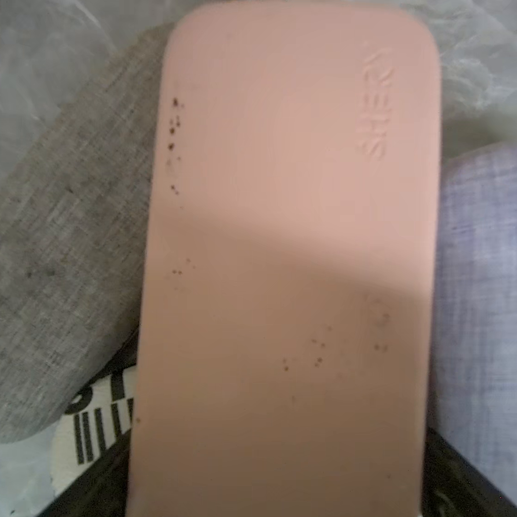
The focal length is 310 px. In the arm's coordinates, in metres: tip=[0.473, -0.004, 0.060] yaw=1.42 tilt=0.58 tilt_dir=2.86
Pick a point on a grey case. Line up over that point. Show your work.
Grey case: at (21, 297)
Where the gripper would land: (279, 448)
Error right in the image ≈ -0.084 m
Error up in the image ≈ 0.044 m
Image right, in the arm's axes = (cos(yaw), sin(yaw)) = (cos(1.42), sin(1.42)) = (0.150, 0.989)
Image up, in the arm's axes = (-sin(yaw), cos(yaw)) = (-0.989, 0.150)
Move = error right * image right + error up * image up = -0.084 * (0.150, 0.989) + 0.044 * (-0.989, 0.150) = (-0.056, -0.076) m
Target = tip + move = (0.473, -0.004) + (-0.056, -0.076) = (0.417, -0.080) m
Length of the move = sqrt((-0.056)^2 + (-0.076)^2) = 0.094 m
Lined up before the move (within 0.02 m)? 0.094 >= 0.02, so no
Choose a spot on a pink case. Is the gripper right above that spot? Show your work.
Pink case: at (294, 240)
Where the gripper would land: (279, 448)
Error right in the image ≈ 0.001 m
Error up in the image ≈ 0.055 m
Image right, in the arm's axes = (cos(yaw), sin(yaw)) = (cos(1.42), sin(1.42)) = (0.150, 0.989)
Image up, in the arm's axes = (-sin(yaw), cos(yaw)) = (-0.989, 0.150)
Move = error right * image right + error up * image up = 0.001 * (0.150, 0.989) + 0.055 * (-0.989, 0.150) = (-0.054, 0.009) m
Target = tip + move = (0.473, -0.004) + (-0.054, 0.009) = (0.419, 0.005) m
Length of the move = sqrt((-0.054)^2 + 0.009^2) = 0.055 m
Lined up (within 0.02 m)? 0.055 >= 0.02, so no
